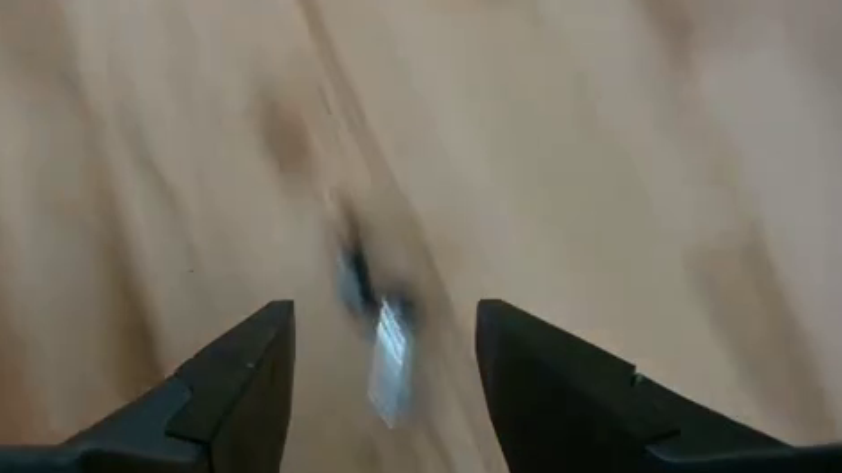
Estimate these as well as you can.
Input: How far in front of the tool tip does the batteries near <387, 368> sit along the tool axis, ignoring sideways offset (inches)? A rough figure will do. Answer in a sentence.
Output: In the pointing direction, the distance still to close between the jaws and the batteries near <387, 368> is 3 in.
